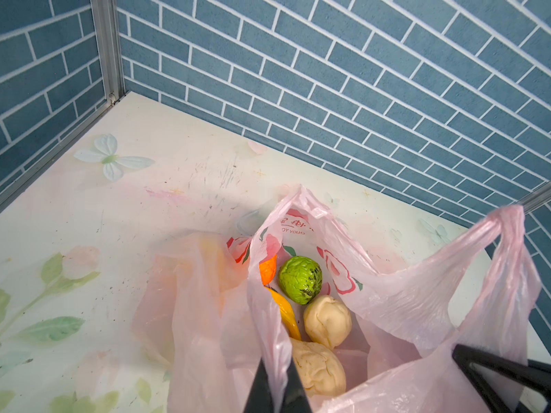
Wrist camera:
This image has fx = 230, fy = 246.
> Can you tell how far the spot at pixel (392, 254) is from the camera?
555 mm
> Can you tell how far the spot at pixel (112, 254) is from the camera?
321 mm
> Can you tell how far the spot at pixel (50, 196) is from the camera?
341 mm
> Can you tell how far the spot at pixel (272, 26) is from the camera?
501 mm
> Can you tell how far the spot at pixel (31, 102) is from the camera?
384 mm
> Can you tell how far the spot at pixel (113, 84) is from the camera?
562 mm
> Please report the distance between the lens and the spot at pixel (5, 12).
322 mm
